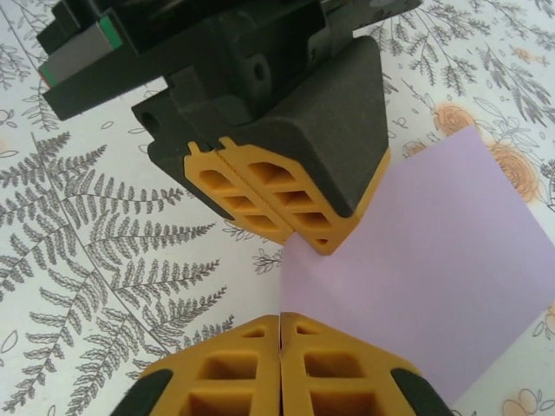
What's the depth to pixel (x=464, y=175)? Use cm. A rough figure will do. 19
What's the depth to pixel (x=524, y=135)? Use cm. A rough figure will do. 22
What's the depth to pixel (x=538, y=386)? Use cm. A rough figure will do. 16
What's the depth to pixel (x=517, y=151)? Use cm. A rough figure will do. 21
What's the depth to pixel (x=155, y=156)? Use cm. A rough figure will do. 10
What's the depth to pixel (x=342, y=165)? Use cm. A rough figure will do. 8
How far away does pixel (x=80, y=272) sit from the point where this was shot? Use cm. A rough figure will do. 15
